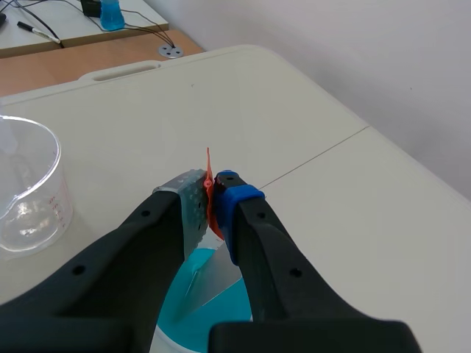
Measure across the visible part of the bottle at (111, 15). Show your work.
True span ≈ 6.0 cm
Opposite edges: (101, 15), (122, 15)
Span in the image = 122 − 101 = 21 px
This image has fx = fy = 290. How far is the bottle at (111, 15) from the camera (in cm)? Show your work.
Depth = focal length × true span / span in the image = 290 × 6.0 / 21 = 82.9 cm
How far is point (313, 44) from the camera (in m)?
0.62
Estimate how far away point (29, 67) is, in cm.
70.5
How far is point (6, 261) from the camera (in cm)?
23.9
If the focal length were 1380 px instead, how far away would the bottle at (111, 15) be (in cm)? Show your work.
Depth = focal length × true span / span in the image = 1380 × 6.0 / 21 = 394.3 cm
